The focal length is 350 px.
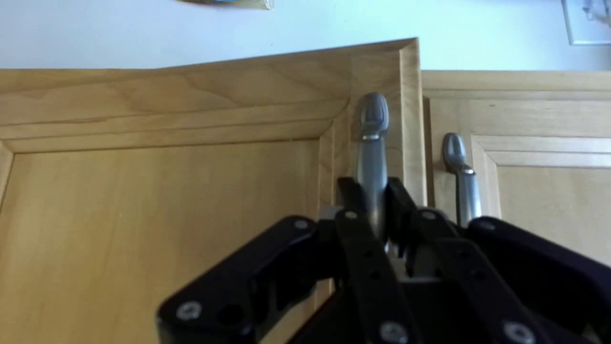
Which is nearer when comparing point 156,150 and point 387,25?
point 156,150

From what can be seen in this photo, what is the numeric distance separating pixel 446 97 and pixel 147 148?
22.7 centimetres

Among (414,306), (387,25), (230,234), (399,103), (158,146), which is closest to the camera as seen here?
(414,306)

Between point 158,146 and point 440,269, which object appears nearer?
point 440,269

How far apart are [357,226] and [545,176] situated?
0.659 ft

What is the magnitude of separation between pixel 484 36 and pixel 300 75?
1.907ft

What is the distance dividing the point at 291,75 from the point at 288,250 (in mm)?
140

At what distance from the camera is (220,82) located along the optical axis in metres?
0.229

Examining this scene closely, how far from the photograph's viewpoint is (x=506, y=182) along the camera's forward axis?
0.250m

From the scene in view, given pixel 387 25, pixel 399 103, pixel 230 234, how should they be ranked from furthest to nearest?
1. pixel 387 25
2. pixel 230 234
3. pixel 399 103

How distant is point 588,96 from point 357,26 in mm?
491

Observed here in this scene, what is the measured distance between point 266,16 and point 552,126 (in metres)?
0.583

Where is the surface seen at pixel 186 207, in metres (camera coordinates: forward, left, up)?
(0.247, 0.085, -0.024)

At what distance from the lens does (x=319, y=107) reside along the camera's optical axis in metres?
0.223

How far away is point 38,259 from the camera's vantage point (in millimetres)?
261

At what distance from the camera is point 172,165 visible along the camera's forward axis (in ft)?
0.842

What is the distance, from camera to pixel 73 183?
27.1 centimetres

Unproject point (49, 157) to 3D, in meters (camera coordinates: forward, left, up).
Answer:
(0.282, 0.207, 0.012)

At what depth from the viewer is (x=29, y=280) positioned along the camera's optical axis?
25.8 centimetres

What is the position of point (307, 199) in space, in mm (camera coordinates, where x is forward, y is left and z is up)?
(229, 0, -18)

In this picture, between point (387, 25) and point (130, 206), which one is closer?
point (130, 206)

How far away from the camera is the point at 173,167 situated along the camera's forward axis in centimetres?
25.6

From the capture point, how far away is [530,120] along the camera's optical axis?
0.821 ft
